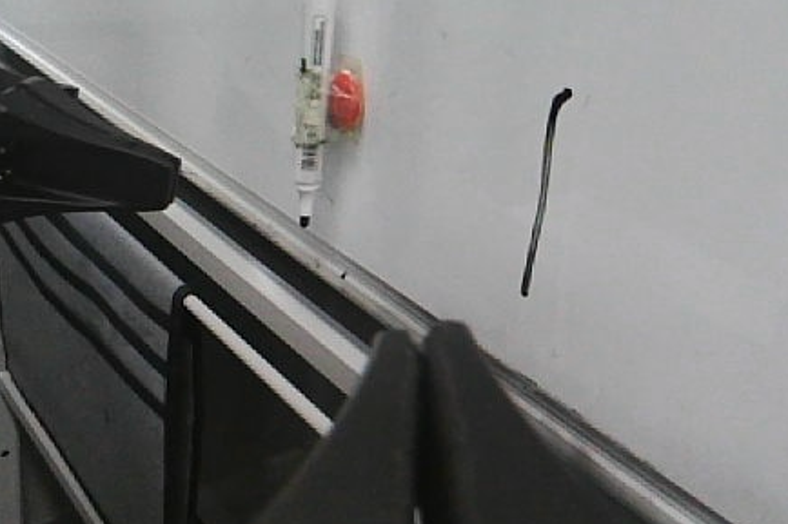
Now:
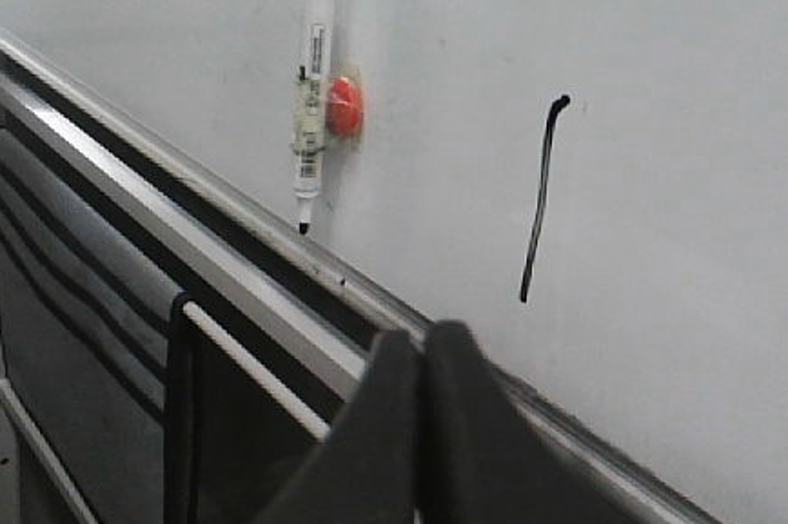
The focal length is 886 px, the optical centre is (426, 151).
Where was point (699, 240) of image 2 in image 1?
[702, 235]
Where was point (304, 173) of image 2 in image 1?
[305, 166]
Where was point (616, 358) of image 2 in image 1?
[617, 352]
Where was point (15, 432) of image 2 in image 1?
[15, 424]
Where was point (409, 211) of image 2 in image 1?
[410, 204]
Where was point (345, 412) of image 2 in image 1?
on the gripper
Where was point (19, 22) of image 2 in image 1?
[20, 14]
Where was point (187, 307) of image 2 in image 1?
[188, 300]
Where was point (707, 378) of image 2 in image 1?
[708, 373]
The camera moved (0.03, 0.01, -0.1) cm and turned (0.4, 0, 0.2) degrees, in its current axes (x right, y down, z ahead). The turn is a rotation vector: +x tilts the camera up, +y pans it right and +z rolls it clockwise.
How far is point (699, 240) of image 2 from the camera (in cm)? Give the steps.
Same point in image 1: (702, 235)
Lens distortion: small
With the camera's turn undone = (702, 235) rotated by (-0.4, 0, -0.2) degrees = (702, 240)
Parallax in x = 702 - 699 = 3 px, too small to triangulate
Estimated depth: about 29.3 cm
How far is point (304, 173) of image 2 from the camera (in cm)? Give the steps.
Same point in image 1: (305, 166)
Lens distortion: small
With the camera's turn undone = (305, 166) rotated by (-0.4, 0, -0.2) degrees = (305, 173)
Parallax in x = 305 - 304 = 1 px, too small to triangulate
Estimated depth: about 42.9 cm
